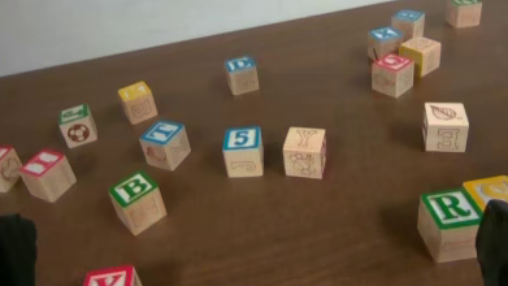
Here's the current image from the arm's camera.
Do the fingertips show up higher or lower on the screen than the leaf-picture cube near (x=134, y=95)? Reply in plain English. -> In the photo, the fingertips appear lower than the leaf-picture cube near (x=134, y=95).
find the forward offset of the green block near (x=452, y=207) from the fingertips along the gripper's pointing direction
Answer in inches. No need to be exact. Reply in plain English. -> Measured along the approach axis, the fingertips are short of the green block near (x=452, y=207) by 5 in.
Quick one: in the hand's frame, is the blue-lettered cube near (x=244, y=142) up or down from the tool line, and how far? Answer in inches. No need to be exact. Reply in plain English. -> The up/down move of the end effector in its own frame that lines it up with the blue-lettered cube near (x=244, y=142) is 5 in down.
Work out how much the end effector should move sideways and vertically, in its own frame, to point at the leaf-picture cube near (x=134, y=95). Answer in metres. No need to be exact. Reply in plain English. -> The in-plane displacement from the gripper axis to the leaf-picture cube near (x=134, y=95) amounts to 0.11 m to the left and 0.13 m down.
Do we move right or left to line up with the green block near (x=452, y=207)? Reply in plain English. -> The side of the gripper that the green block near (x=452, y=207) is on is the right.
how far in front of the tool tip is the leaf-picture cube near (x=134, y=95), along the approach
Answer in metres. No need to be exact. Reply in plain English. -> In the gripper's forward direction, the gap from the tips to the leaf-picture cube near (x=134, y=95) measures 0.32 m.
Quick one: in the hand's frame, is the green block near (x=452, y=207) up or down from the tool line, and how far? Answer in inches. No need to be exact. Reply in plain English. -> In the end effector's frame, the vertical correction needed to align with the green block near (x=452, y=207) is 4 in down.
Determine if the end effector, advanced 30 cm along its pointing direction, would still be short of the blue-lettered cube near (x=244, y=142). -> no
